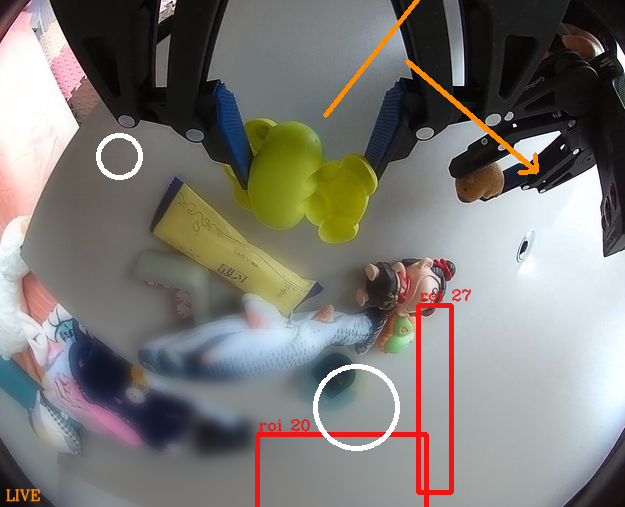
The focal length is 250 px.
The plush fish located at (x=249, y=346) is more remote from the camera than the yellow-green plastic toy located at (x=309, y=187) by 3 in.
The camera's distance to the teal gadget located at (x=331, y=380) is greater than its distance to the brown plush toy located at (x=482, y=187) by 4 in.
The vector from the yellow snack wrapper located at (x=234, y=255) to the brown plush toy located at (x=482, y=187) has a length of 8 in.
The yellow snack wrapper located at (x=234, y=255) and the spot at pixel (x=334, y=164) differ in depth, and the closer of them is the spot at pixel (x=334, y=164).
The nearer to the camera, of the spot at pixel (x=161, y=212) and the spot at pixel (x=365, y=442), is the spot at pixel (x=161, y=212).
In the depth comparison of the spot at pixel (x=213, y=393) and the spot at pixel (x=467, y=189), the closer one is the spot at pixel (x=467, y=189).
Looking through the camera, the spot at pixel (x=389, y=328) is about 11 in away.
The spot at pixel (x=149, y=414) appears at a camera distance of 13 in.
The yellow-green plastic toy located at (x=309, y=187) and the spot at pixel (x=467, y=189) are 5 in apart.
